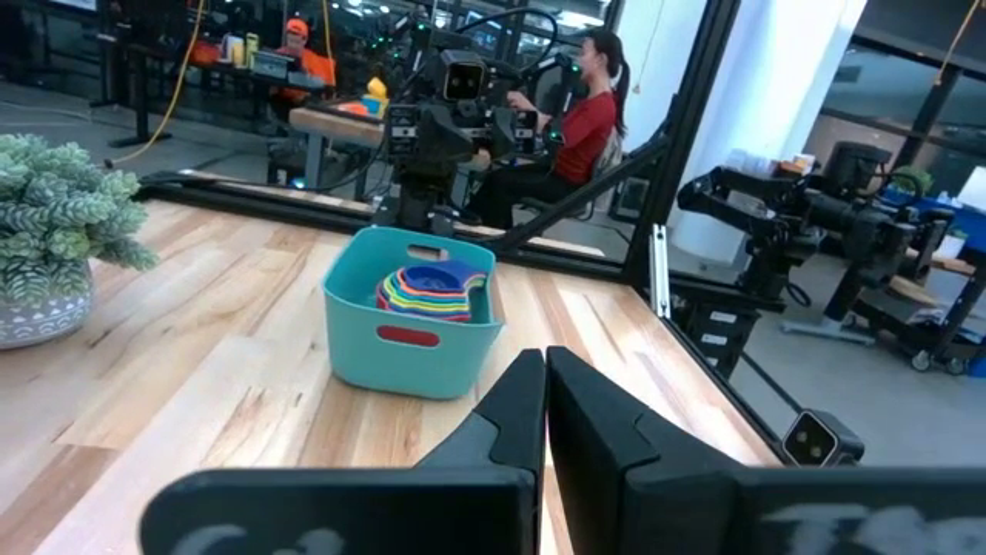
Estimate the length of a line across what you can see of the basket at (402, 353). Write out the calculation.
True size ~ 13.3 cm
Edge pixels: (326, 300), (501, 326)
Apparent size = sqrt((501 - 326)**2 + (326 - 300)**2) = 177 px
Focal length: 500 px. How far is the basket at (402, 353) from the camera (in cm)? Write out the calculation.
Distance = focal length * true size / apparent size = 500 * 13.3 / 177 = 37.6 cm
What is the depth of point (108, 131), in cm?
331.4
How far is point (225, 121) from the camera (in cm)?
388.7
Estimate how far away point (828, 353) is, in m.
2.979
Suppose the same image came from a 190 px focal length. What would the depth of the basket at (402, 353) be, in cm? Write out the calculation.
Distance = focal length * true size / apparent size = 190 * 13.3 / 177 = 14.3 cm
